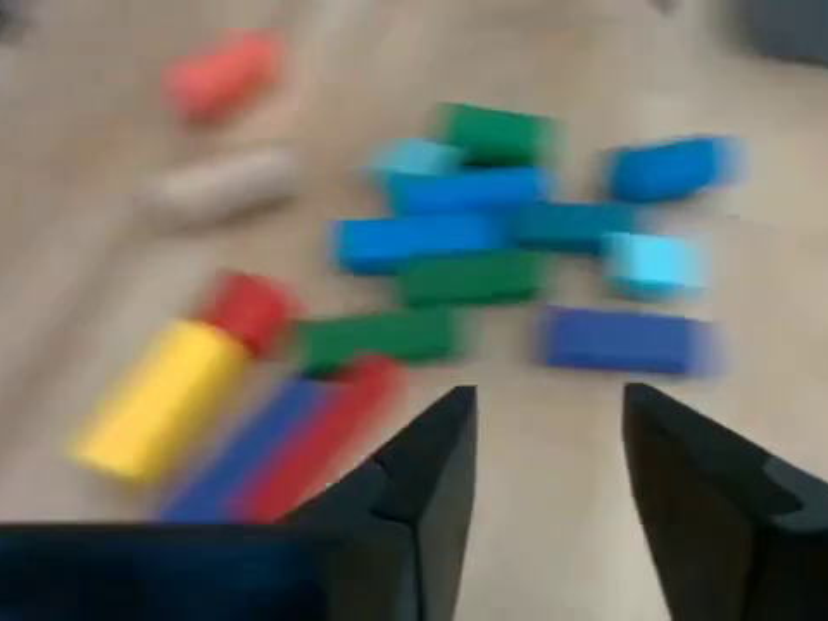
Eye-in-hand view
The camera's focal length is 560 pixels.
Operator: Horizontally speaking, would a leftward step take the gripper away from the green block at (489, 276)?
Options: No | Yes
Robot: No
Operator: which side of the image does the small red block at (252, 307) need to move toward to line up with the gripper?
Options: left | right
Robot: right
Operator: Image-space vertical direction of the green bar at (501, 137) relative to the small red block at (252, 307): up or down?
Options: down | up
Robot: up
